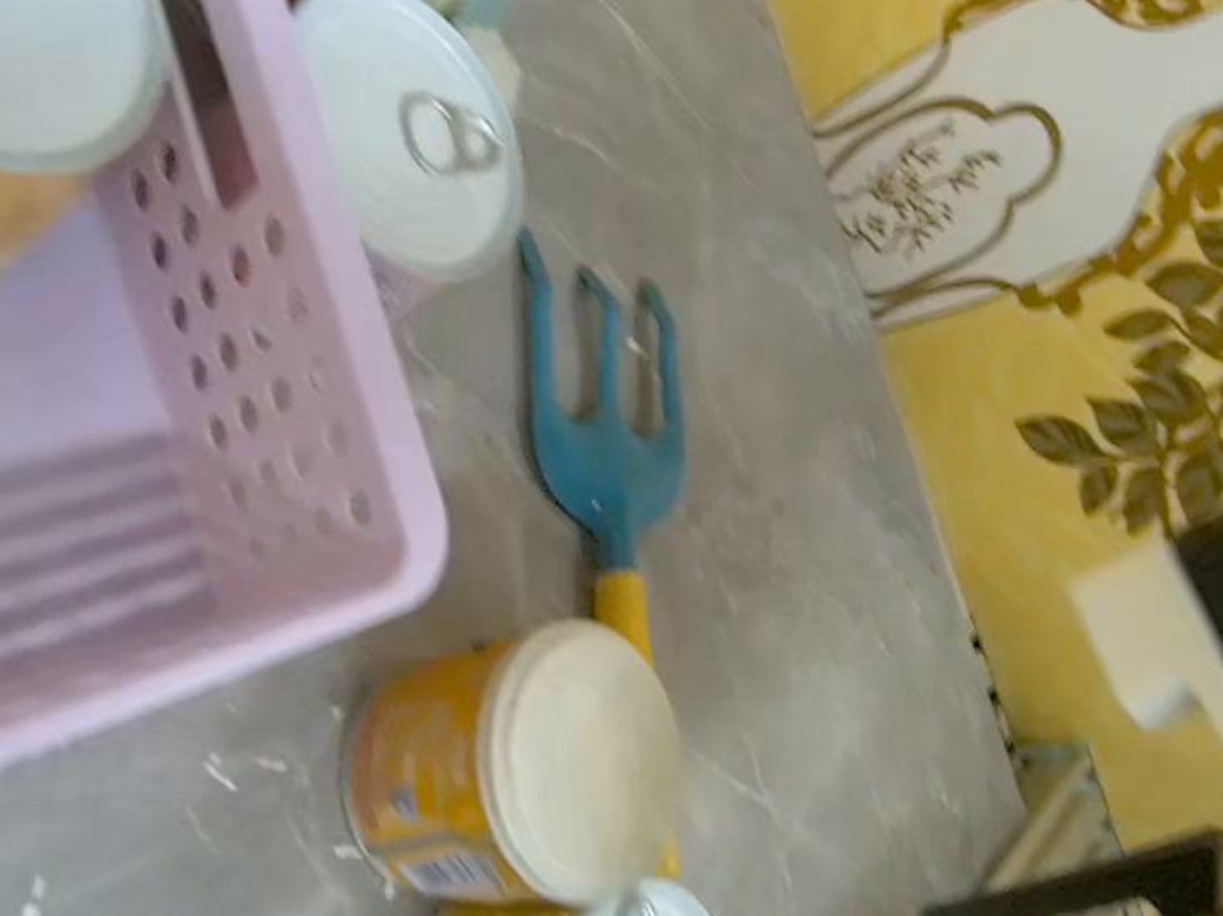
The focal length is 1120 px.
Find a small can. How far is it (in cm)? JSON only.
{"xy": [513, 766], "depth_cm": 26.9}
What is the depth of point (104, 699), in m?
0.195
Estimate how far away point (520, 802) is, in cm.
26.8
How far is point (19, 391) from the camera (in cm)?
27.3
